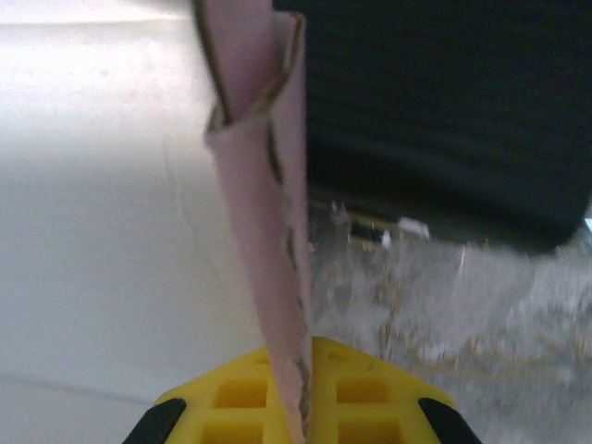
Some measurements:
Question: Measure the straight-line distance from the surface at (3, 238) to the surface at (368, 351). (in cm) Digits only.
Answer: 16.2

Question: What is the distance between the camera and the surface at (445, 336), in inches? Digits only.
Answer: 5.4

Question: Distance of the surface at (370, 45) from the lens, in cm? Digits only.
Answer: 10.0

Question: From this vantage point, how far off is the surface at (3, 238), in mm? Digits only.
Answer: 155

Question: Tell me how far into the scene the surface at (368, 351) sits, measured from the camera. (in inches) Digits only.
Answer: 5.5

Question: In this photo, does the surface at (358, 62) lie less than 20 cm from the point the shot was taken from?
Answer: Yes

